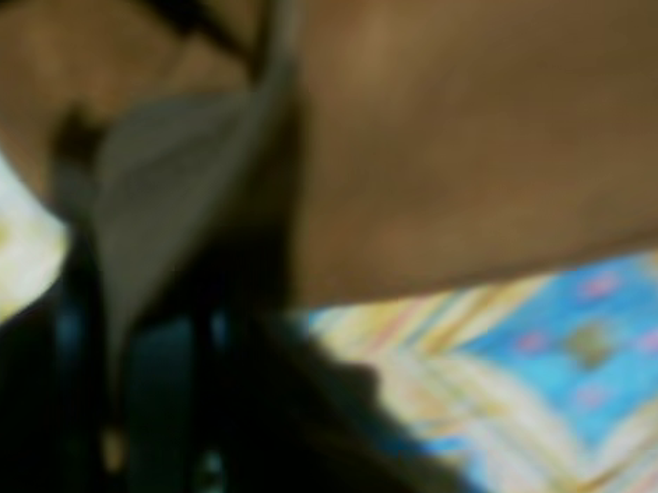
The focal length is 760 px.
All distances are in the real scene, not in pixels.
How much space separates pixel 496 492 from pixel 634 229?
0.050 m

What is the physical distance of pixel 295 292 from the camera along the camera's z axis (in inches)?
4.77

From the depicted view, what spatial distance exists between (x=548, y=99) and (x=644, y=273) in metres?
0.031

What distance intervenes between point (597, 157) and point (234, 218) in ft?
0.172

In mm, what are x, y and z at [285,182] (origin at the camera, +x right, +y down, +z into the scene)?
(-7, -10, 119)

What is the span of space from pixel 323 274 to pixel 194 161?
2.7 cm

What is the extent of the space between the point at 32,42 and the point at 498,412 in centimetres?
9.7

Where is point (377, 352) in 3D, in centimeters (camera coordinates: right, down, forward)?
(0.8, 1.8, 13.1)

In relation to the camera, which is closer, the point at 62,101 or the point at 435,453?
the point at 62,101

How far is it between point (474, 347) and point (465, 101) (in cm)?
4.1

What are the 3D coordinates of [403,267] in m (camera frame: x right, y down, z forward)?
(0.010, 0.004, 0.123)

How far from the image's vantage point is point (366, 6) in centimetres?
11.6

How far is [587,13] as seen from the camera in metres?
0.119

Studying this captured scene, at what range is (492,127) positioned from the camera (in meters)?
0.122

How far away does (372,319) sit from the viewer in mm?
127

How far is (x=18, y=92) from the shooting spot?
4.21 inches

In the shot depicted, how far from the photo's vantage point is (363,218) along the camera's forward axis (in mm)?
121

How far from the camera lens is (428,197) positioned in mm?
122

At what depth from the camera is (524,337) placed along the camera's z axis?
13.6 centimetres
